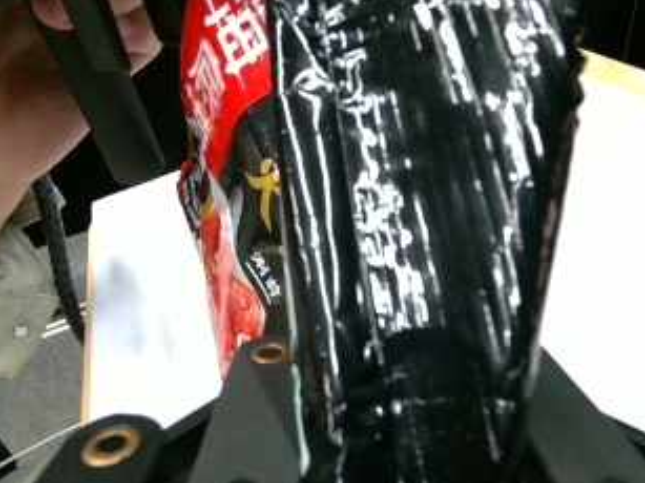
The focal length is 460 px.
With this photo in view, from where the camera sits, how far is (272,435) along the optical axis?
65 mm

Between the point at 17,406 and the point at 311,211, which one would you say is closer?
the point at 311,211

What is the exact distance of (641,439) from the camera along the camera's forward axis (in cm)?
6.9

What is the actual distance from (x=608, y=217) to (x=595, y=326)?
9.8 cm

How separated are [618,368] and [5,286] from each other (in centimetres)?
32.0

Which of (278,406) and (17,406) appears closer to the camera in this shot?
(278,406)

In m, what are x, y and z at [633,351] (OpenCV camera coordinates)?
(0.164, 0.058, 0.239)

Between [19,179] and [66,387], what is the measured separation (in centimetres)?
118.2

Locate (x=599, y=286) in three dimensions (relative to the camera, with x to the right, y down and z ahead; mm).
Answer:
(166, 27, 272)

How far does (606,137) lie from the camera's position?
37.8 cm

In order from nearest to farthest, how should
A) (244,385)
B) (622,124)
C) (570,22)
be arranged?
1. (570,22)
2. (244,385)
3. (622,124)

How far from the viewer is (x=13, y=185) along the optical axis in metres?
0.197

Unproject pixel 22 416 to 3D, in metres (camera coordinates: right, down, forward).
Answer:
(-0.755, 0.441, 1.136)

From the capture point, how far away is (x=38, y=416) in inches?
44.26

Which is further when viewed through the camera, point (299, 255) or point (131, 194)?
point (131, 194)

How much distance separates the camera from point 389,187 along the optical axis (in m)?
0.058

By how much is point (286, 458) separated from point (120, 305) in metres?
0.308

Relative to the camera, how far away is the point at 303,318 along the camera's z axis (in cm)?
6.1

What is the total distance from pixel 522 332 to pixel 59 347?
1465 mm

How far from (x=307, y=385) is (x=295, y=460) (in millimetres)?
10

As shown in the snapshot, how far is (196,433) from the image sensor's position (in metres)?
0.074

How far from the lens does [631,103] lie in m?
0.410

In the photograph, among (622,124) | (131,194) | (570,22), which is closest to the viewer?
(570,22)
